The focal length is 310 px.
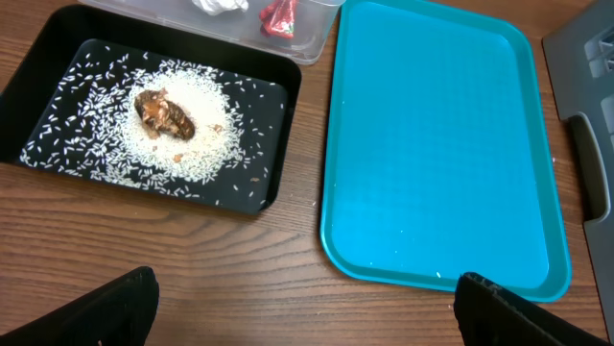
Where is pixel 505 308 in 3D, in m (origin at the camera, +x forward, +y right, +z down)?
(0.073, 0.046, 0.031)

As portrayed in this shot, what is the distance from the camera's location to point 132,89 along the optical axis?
0.349m

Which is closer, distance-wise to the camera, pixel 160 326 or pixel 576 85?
pixel 160 326

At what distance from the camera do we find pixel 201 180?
33.0 cm

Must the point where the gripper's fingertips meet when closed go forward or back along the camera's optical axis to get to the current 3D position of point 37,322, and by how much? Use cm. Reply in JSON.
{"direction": "back", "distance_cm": 3.5}

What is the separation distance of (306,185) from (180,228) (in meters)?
0.139

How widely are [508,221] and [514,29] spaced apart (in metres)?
0.308

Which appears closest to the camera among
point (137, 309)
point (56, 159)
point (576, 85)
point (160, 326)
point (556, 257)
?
point (137, 309)

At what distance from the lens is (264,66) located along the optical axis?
36.7cm

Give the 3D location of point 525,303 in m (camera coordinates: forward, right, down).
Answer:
(0.072, 0.051, 0.030)

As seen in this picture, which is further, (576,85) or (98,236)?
(576,85)

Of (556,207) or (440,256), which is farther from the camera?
(556,207)

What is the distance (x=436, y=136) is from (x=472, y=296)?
0.351 m

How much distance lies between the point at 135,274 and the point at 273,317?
0.801ft

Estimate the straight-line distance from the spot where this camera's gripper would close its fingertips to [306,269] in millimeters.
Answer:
236

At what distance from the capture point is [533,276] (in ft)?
1.204

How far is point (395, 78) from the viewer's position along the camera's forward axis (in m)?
0.425

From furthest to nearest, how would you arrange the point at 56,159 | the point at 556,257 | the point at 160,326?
the point at 556,257 → the point at 56,159 → the point at 160,326

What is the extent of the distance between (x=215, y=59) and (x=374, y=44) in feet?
0.723

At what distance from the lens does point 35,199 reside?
0.297 metres

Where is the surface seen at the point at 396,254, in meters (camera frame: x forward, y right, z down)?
(0.343, 0.098, 0.088)

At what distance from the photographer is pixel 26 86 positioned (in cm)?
30.4

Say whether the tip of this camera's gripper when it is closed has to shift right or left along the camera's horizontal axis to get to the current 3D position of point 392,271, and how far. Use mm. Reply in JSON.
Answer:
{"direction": "right", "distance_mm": 92}

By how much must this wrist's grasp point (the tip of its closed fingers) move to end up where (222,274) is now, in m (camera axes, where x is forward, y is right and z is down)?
(0.210, -0.084, 0.065)

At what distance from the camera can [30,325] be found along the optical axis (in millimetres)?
60

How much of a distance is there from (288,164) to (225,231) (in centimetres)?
10.0

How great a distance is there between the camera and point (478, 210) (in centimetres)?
38.2
